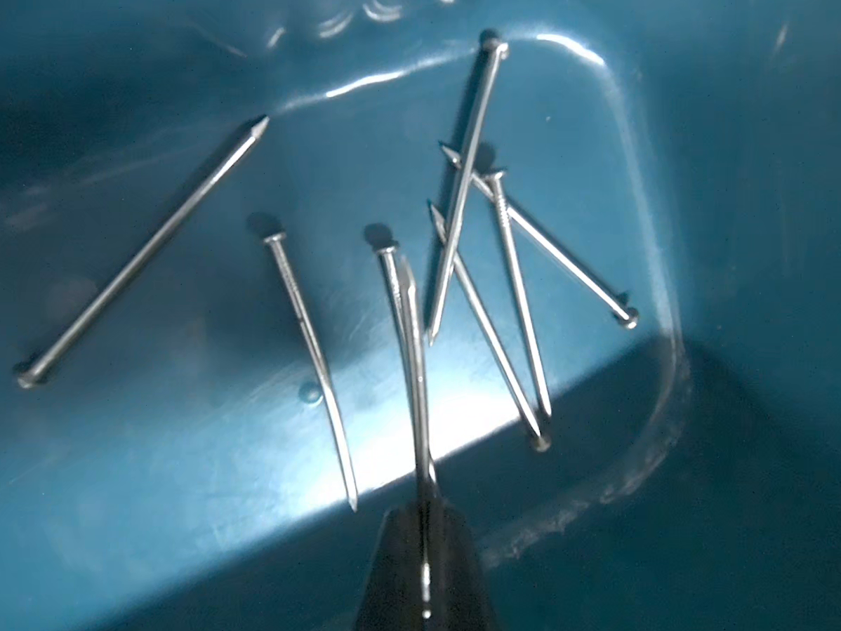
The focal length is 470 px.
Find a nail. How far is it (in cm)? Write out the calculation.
Position in the image: (273, 240)
Endpoints: (273, 234), (357, 495)
Span in the image = √((357 - 273)² + (495 - 234)²) = 274 px
Physical span ≈ 7.1 cm
Distance from the camera = focal length × physical span / span in the image = 470 × 7.1 / 274 = 12.2 cm
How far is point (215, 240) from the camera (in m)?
0.111
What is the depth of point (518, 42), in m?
0.119
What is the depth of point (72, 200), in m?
0.102
